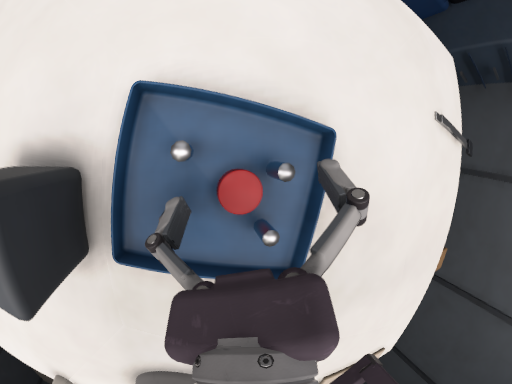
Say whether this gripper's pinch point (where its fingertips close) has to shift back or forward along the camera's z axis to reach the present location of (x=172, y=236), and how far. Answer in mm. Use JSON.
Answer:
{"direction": "back", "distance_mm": 23}

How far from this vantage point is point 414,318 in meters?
1.64

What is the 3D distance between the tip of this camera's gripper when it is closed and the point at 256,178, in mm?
50

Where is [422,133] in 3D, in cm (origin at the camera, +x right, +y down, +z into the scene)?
(31.4, -11.0, 26.6)

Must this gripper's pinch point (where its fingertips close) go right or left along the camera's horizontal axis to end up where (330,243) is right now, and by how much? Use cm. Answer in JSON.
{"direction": "right", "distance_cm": 3.3}

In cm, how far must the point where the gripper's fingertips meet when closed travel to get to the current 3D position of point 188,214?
4.7

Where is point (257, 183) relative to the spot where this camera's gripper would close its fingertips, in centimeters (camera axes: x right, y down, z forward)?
(0.6, -0.5, 5.0)

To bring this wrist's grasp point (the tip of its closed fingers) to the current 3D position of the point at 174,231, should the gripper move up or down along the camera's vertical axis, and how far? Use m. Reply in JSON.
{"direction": "down", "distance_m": 0.027}

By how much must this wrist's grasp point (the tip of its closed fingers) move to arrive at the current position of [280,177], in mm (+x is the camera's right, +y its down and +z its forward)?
(24, -9, 29)

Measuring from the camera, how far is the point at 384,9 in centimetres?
20.2

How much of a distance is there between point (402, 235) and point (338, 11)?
0.39m

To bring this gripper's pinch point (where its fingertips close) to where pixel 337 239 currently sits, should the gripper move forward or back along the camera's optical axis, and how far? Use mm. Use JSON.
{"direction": "back", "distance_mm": 57}

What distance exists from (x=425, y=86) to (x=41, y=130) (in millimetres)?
627

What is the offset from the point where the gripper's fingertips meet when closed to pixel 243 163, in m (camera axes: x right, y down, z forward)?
(-0.008, -0.025, 0.061)

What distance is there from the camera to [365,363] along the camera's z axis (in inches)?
5.34

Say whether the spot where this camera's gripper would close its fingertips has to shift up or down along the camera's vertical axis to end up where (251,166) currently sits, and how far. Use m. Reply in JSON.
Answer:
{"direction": "up", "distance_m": 0.022}

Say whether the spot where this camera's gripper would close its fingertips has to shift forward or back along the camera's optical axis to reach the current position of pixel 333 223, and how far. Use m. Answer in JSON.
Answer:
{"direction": "back", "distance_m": 0.052}

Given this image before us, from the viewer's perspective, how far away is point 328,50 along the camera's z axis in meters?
0.19

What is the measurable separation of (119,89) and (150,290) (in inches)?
8.82

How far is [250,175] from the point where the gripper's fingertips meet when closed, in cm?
4.9
